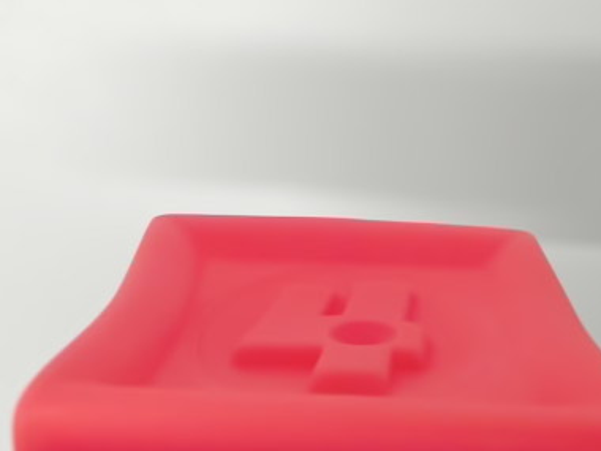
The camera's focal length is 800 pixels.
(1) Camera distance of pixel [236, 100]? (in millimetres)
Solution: Approximately 252 millimetres.
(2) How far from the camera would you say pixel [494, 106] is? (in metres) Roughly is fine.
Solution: Approximately 0.25 metres.
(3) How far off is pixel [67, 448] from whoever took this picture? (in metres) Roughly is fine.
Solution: Approximately 0.07 metres.
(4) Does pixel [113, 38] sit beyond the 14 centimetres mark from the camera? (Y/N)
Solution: Y.
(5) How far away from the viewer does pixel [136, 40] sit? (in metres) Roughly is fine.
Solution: Approximately 0.25 metres.
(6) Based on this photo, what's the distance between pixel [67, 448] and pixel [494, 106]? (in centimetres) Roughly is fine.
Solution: Approximately 20 centimetres.
